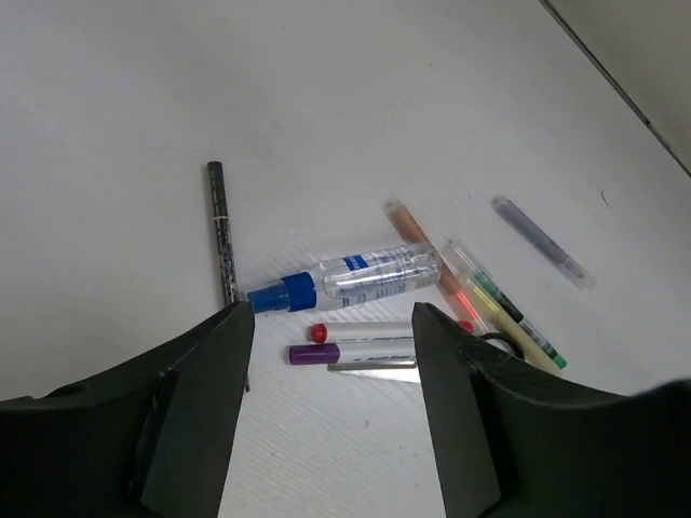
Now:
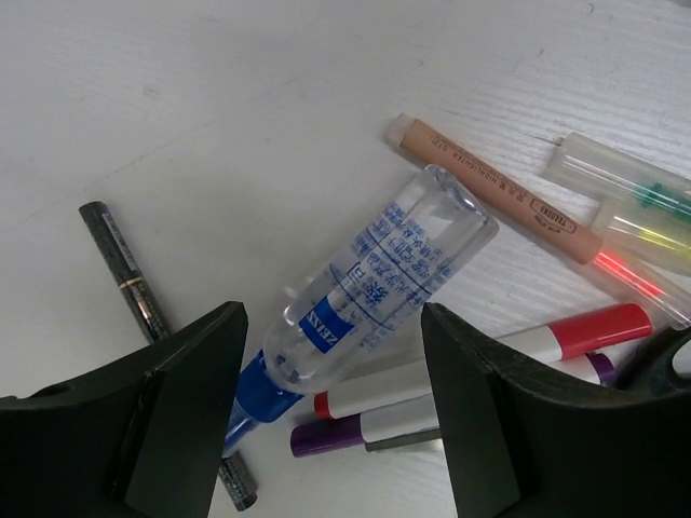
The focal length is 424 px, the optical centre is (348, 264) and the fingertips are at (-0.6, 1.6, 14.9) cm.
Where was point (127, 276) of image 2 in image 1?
[223, 213]
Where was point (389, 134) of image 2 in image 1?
[387, 207]
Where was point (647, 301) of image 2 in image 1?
[472, 321]
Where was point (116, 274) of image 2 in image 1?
[217, 209]
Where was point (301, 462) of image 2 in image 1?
[285, 372]
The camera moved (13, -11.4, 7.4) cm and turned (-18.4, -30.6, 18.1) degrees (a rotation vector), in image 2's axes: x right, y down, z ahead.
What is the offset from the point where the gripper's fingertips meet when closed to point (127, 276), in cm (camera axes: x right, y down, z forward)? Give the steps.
Same point in image 1: (223, 213)
Lens distortion: small
Corrected for the turn = (223, 213) rotated by (18.4, 30.6, -18.1) degrees = (419, 74)
Shift in x = 419 − 127 = 292 px
Pixels from centre = 419 − 348 = 71 px
Depth = (focal length × move right − pixels from centre × move ahead) ÷ shift = (424 × 13 − 71 × 7.4) ÷ 292 = (5512 − 525.4) ÷ 292 = 4986.6 ÷ 292 = 17.1 cm
Right of the camera = (x − centre x) × depth ÷ focal length = (127 − 348) × 17.1 ÷ 424 = -8.9 cm
Down from the camera = (y − centre y) × depth ÷ focal length = (276 − 264) × 17.1 ÷ 424 = 0.5 cm
Offset = (right, down, depth) − fingertips = (-8.9, 0.5, 17.1) − (-0.6, 1.6, 14.9) = (-8.3, -1.1, 2.2) cm
Between the fingers? no
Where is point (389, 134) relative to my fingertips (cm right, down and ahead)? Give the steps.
Same point in image 1: (387, 207)
Lens distortion: small
Corrected for the turn = (387, 207) rotated by (18.4, 30.6, -18.1) degrees = (618, -34)
Shift in x = 618 − 389 = 229 px
Pixels from centre = 618 − 348 = 270 px
Depth = (focal length × move right − pixels from centre × move ahead) ÷ shift = (424 × 13 − 270 × 7.4) ÷ 229 = (5512 − 1998) ÷ 229 = 3514 ÷ 229 = 15.3 cm
Right of the camera = (x − centre x) × depth ÷ focal length = (389 − 348) × 15.3 ÷ 424 = 1.5 cm
Down from the camera = (y − centre y) × depth ÷ focal length = (134 − 264) × 15.3 ÷ 424 = -4.7 cm
Offset = (right, down, depth) − fingertips = (1.5, -4.7, 15.3) − (-0.6, 1.6, 14.9) = (2.1, -6.3, 0.4) cm
Between the fingers? no
